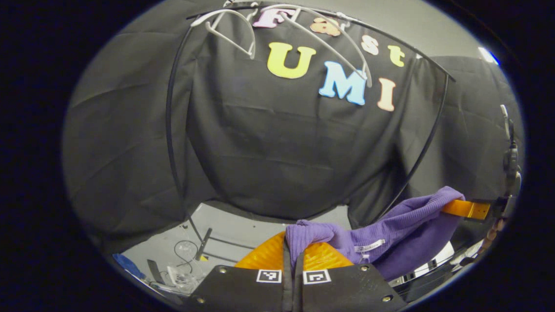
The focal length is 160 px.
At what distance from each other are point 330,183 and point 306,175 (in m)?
0.256

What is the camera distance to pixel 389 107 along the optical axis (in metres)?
0.996

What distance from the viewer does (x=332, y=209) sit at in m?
1.430

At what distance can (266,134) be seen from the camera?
1.035 metres

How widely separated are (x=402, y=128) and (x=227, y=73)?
1.464m

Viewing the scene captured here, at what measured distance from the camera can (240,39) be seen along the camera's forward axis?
2.576 ft

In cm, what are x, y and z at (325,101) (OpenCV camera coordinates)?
(32.5, -42.9, 98.2)

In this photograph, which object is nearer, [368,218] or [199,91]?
[199,91]

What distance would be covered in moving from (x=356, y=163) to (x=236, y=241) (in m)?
1.159

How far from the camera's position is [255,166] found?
1101 mm

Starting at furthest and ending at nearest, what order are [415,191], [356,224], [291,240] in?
[356,224] > [415,191] > [291,240]

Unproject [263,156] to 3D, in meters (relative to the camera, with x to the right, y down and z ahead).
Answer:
(-0.101, 0.002, 1.079)

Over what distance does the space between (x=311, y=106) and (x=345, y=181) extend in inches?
30.76

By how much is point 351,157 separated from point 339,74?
29.45 inches

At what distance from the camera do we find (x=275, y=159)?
3.586ft

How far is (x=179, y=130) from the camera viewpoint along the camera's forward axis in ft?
2.745

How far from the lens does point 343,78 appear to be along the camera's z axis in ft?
3.014

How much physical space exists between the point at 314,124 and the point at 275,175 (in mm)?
499

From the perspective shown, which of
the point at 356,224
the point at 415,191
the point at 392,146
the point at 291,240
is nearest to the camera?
the point at 291,240

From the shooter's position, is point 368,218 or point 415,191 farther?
point 368,218

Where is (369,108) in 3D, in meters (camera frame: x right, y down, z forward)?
(0.710, -0.415, 1.000)

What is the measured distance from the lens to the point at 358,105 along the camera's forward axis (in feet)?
3.242

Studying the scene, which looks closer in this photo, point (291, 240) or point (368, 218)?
point (291, 240)
